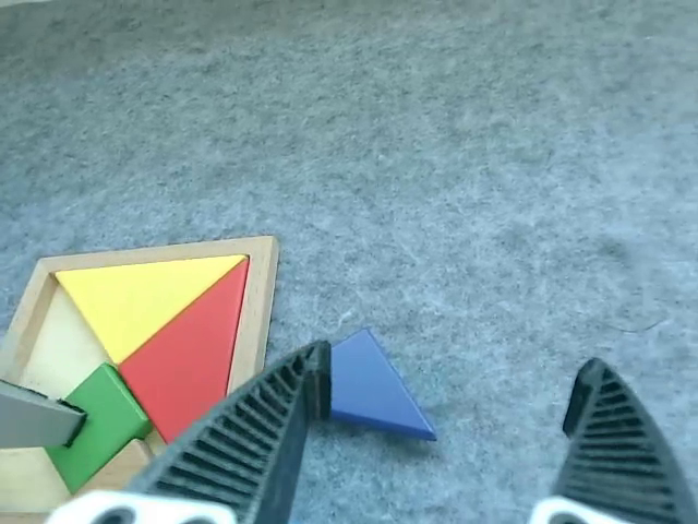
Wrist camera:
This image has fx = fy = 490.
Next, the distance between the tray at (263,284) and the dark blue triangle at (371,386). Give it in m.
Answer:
0.065 m
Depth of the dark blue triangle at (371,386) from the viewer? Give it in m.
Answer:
0.172 m
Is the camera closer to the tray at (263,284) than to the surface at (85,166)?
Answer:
yes
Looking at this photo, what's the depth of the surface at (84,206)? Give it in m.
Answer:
0.266 m
